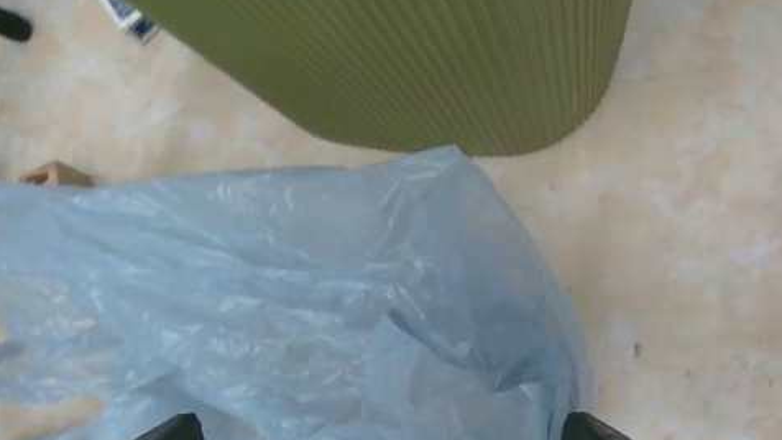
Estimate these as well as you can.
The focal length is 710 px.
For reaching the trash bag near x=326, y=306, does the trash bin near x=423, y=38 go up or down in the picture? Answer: Down
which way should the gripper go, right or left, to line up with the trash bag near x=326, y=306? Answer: Left
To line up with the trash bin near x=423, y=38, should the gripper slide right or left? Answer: Right
